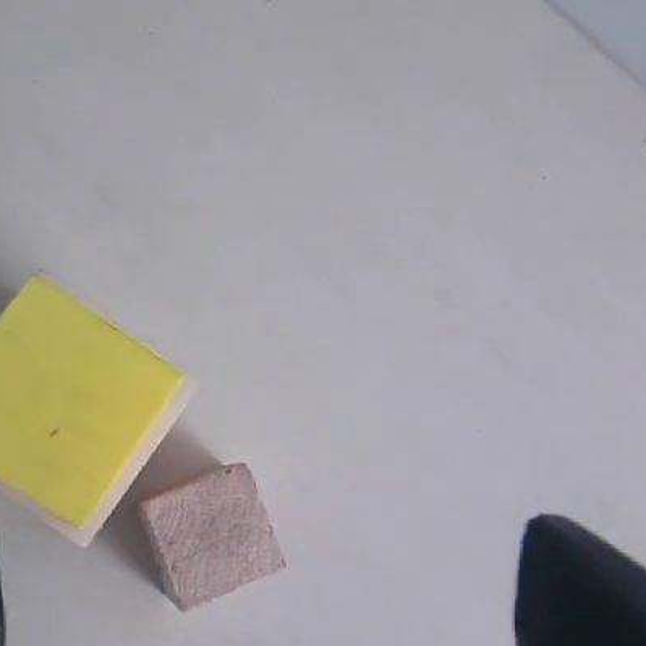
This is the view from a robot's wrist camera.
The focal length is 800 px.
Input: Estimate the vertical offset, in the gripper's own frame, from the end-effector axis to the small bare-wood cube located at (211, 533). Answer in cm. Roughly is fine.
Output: Shift 12 cm down.
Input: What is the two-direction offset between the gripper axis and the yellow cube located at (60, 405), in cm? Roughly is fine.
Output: The gripper should go 6 cm left and 3 cm down.
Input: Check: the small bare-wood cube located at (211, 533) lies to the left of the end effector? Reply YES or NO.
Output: YES
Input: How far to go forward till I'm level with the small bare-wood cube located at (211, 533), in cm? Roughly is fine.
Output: Something like 20 cm.
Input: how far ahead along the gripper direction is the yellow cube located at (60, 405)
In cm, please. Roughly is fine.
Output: 13 cm in the pointing direction.
